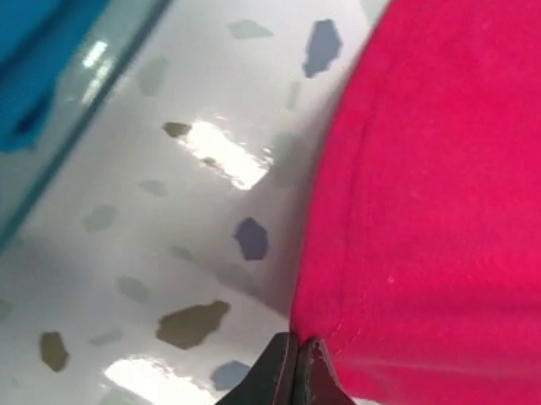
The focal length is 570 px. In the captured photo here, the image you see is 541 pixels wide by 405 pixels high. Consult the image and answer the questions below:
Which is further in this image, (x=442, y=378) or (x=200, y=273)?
(x=442, y=378)

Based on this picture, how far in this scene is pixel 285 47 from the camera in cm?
20.6

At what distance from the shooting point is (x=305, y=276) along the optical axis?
0.698ft

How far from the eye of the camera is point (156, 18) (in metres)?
0.19

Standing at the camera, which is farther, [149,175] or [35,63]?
[149,175]

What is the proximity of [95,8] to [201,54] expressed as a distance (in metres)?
0.10

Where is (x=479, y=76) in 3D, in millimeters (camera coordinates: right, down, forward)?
(83, -50, 224)

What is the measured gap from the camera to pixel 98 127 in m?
0.19

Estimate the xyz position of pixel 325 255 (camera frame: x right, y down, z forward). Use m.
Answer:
(0.021, 0.020, 0.214)

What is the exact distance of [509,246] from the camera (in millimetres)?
226

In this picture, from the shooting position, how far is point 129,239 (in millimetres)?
194

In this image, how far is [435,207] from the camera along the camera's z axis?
221 mm

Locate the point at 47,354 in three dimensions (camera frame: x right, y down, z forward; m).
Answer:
(-0.072, 0.050, 0.189)

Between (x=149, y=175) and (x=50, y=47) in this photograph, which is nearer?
(x=50, y=47)

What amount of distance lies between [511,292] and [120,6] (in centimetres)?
18.1

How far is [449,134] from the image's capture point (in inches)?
8.75

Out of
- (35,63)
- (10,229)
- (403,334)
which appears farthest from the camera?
(403,334)

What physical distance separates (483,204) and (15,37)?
18.5cm

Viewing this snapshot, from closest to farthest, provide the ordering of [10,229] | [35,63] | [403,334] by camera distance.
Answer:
1. [35,63]
2. [10,229]
3. [403,334]

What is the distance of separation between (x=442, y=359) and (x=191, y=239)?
0.11 metres

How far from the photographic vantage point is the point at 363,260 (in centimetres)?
21.5

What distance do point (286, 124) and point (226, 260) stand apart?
0.174ft

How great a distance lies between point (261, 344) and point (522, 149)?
0.13 metres
